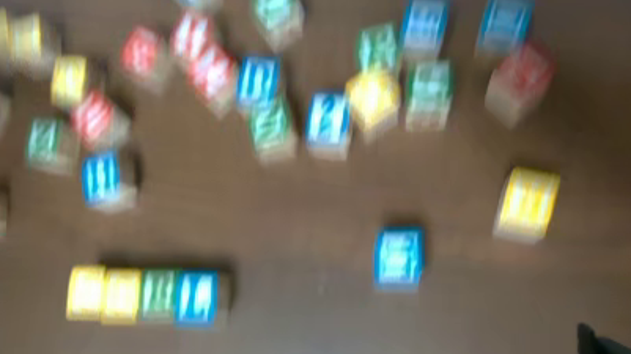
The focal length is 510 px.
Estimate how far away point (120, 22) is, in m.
0.462
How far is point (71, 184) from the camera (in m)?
0.442
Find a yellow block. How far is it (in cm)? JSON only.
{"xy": [85, 291], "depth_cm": 38.6}
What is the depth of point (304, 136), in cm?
40.6
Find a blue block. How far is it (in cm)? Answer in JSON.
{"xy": [400, 239], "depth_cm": 34.6}
